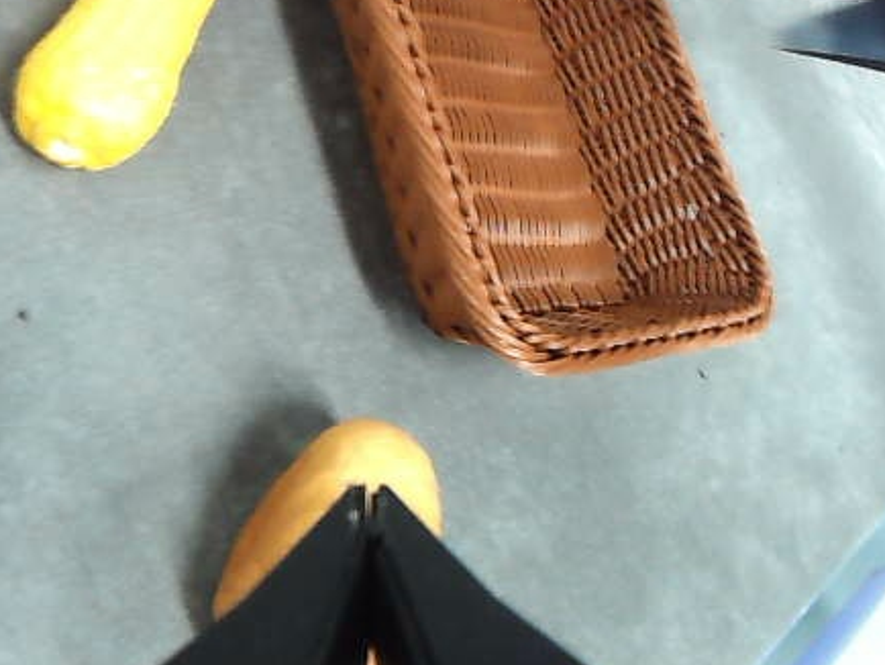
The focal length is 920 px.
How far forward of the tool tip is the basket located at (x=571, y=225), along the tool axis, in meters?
Approximately 0.32 m
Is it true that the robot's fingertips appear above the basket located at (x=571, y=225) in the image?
No
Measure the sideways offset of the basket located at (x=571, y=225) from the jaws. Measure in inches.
Right by 4 in
